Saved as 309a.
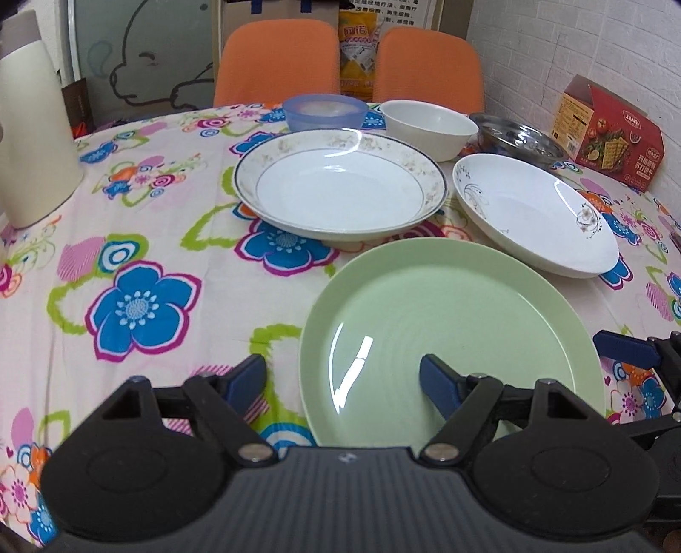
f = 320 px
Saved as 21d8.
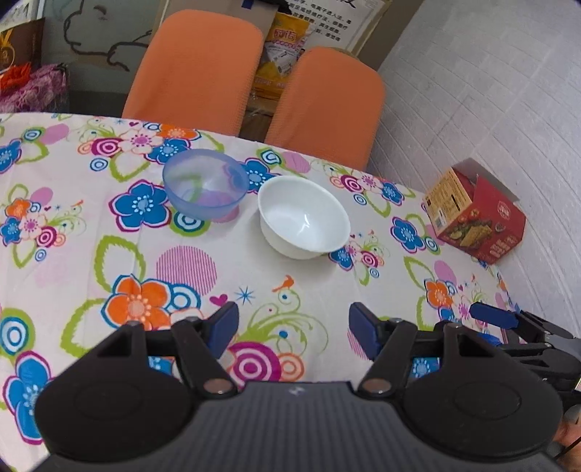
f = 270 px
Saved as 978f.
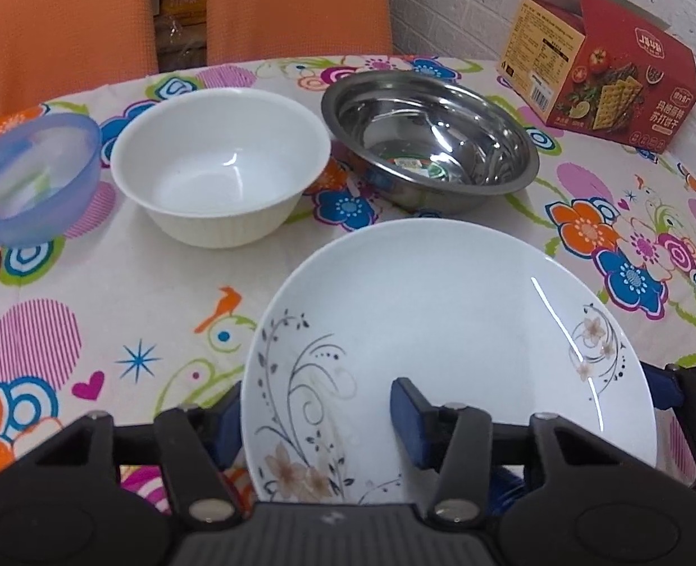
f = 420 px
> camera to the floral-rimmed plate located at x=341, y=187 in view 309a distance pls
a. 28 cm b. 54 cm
a
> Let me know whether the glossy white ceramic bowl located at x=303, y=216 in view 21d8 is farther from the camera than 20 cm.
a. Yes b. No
a
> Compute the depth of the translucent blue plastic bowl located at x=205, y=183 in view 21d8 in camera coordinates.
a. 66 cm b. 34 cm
b
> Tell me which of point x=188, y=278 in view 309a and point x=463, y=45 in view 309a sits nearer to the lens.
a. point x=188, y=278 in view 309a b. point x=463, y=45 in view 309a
a
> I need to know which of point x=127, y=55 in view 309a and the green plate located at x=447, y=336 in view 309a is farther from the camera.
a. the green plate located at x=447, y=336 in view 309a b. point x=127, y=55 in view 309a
b
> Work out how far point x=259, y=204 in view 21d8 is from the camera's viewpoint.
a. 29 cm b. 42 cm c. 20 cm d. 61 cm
a
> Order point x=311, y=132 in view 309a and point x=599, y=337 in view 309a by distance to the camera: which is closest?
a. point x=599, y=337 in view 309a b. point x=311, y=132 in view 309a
a
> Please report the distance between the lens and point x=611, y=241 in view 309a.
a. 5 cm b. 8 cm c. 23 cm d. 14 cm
c
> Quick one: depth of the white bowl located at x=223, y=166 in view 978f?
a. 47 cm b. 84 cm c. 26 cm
c
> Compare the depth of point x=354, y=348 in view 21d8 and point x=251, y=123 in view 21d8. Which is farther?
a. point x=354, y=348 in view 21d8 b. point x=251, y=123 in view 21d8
b
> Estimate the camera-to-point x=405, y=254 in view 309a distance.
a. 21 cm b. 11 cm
a
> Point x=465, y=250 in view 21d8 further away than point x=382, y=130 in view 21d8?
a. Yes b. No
b
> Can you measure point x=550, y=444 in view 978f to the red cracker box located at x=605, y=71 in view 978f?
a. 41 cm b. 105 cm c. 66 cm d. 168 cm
a
